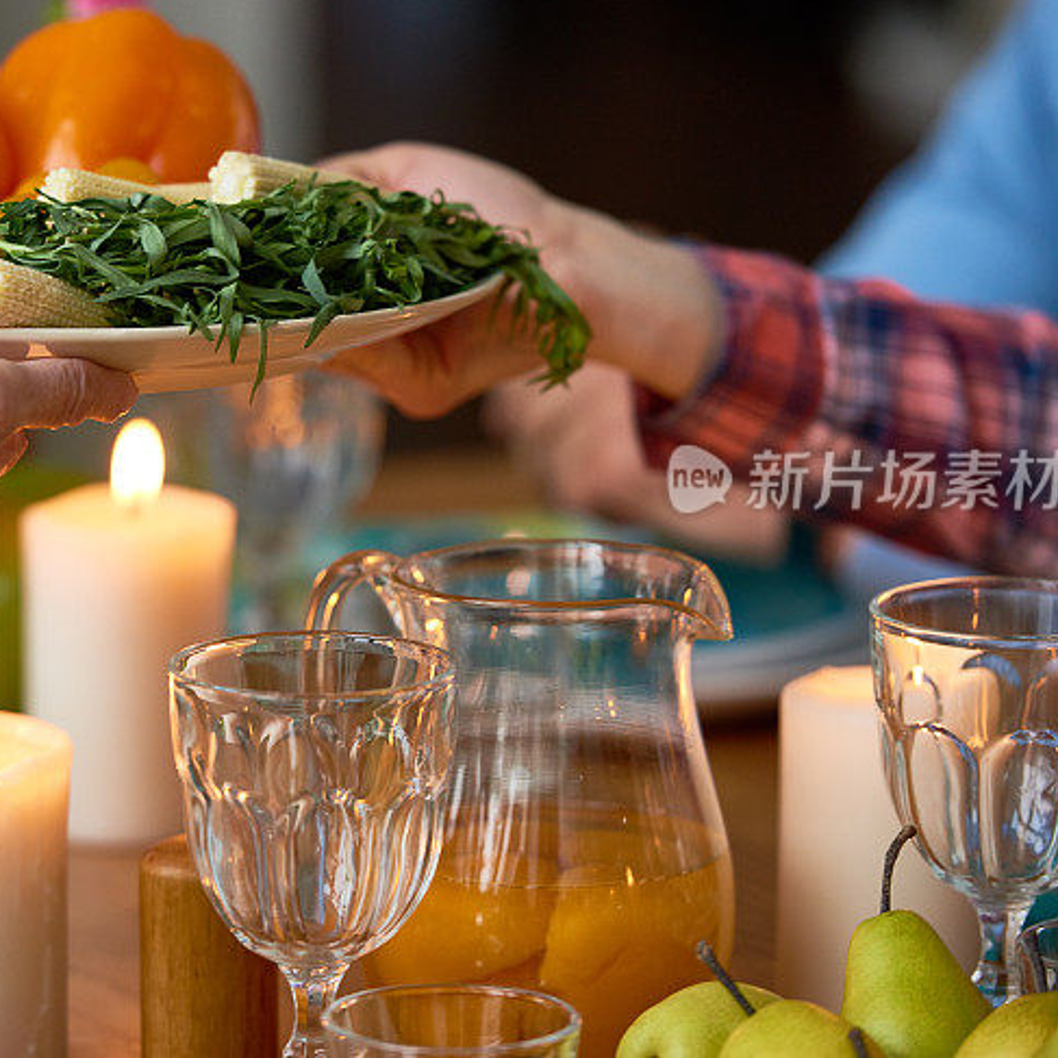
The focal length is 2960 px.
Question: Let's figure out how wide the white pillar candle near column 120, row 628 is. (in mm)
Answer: 71 mm

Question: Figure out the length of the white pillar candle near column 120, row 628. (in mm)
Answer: Probably 153 mm.

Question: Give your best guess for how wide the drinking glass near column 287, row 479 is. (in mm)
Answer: Best guess: 73 mm.

